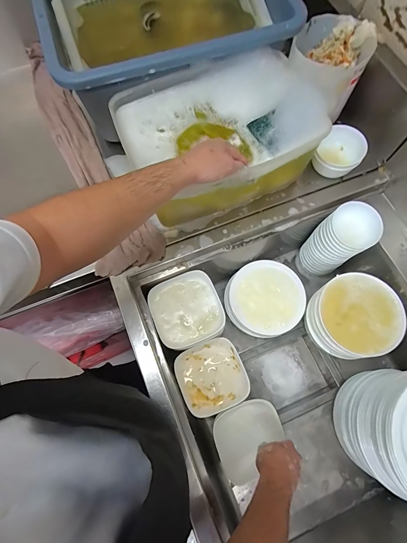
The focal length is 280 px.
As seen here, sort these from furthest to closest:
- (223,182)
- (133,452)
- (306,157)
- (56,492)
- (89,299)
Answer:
(89,299) → (306,157) → (223,182) → (133,452) → (56,492)

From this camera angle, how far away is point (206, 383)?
66.3cm

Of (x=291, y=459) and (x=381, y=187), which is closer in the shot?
(x=291, y=459)

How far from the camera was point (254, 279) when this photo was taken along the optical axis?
737mm

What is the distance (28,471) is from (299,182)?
67.7cm

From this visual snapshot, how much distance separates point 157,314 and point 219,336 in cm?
16.0

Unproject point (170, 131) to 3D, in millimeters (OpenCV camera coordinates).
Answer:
(-64, -269, 543)

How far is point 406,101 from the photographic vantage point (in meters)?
0.59

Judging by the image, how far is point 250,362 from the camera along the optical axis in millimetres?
820

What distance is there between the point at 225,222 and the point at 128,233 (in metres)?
0.26

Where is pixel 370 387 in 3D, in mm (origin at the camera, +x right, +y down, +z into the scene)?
(358, 249, 605)

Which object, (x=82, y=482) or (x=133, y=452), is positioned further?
(x=133, y=452)

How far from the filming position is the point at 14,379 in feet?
0.70

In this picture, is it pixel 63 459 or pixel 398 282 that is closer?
pixel 63 459

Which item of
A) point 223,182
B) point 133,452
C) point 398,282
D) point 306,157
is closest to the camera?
point 133,452

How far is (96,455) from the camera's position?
22.3 centimetres

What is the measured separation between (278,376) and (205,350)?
268mm

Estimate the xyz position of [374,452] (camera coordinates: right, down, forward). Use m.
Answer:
(0.330, 0.350, 0.546)

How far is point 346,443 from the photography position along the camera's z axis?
2.132ft

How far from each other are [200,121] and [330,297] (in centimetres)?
47.3

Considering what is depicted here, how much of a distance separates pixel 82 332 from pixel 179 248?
0.45 meters

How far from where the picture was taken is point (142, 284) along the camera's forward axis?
617 mm

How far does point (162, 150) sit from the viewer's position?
0.54 meters
